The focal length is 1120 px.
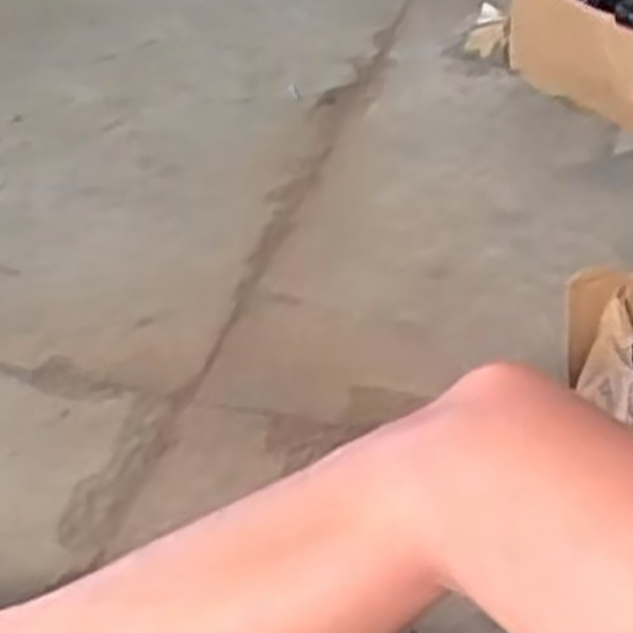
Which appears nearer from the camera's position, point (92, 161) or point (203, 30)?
point (92, 161)

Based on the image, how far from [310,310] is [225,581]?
461mm

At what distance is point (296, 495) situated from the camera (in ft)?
2.032

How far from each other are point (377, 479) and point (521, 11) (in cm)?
83.0

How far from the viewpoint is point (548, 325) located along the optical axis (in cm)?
99.1

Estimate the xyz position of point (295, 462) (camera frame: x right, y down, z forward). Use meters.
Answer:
(-0.016, 0.117, 0.905)

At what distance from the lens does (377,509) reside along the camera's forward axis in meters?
0.592

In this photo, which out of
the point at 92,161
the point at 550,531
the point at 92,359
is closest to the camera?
the point at 550,531

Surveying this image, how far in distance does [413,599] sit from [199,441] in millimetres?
359

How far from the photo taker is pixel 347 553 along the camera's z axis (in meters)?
0.596

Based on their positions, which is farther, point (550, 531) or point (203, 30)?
point (203, 30)

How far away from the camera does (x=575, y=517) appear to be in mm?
542

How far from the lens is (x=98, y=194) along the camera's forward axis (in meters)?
1.212

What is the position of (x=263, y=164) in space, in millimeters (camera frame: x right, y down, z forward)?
(-58, -169, 1248)

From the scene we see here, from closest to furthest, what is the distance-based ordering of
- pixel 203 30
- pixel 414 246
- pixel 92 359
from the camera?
pixel 92 359 < pixel 414 246 < pixel 203 30

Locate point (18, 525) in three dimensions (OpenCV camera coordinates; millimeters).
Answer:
(-224, 157, 863)

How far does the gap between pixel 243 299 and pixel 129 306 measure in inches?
4.40

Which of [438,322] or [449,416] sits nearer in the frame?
[449,416]

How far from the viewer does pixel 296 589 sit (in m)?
0.608

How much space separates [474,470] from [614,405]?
0.916 feet

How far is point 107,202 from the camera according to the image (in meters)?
1.199

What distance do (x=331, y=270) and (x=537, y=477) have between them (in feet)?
1.822

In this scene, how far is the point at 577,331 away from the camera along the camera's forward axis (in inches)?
33.57
